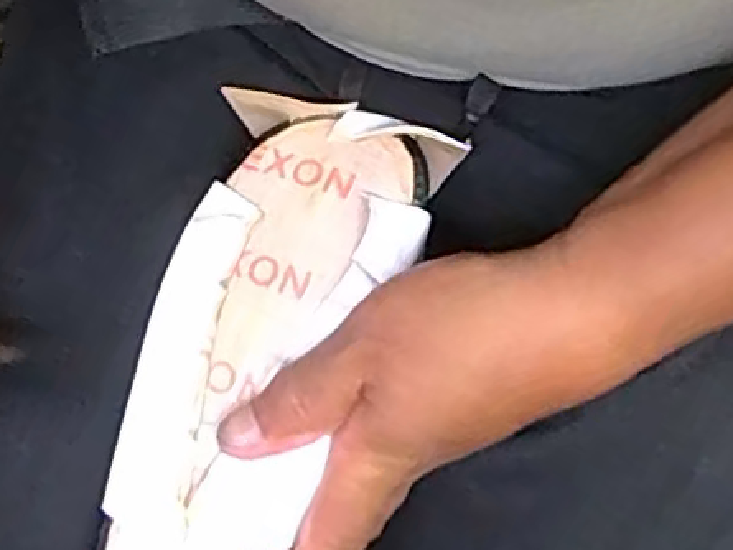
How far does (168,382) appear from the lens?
0.346m

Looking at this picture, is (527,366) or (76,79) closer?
(527,366)

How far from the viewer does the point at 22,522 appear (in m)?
0.345

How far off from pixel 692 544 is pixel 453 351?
0.355ft

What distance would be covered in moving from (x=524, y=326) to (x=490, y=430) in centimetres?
4.0

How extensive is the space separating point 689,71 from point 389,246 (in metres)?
0.123

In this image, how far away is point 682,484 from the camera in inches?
13.06

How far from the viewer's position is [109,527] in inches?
13.50

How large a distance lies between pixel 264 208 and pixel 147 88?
66 millimetres

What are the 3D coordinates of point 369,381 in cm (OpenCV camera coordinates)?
(0.0, 3.3, 30.3)

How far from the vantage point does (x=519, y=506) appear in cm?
34.3

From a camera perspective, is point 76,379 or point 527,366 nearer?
point 527,366

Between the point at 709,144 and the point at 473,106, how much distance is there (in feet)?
0.293

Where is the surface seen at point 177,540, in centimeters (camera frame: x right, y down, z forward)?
(-6.6, 9.1, 33.2)

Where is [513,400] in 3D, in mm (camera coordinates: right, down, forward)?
(45, 38, 302)

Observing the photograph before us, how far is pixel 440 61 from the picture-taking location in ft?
1.162

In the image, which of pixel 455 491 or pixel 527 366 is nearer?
pixel 527 366

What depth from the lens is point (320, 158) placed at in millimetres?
356

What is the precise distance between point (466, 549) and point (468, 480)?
2.3 cm

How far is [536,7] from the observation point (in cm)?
29.9

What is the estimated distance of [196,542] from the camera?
331 millimetres
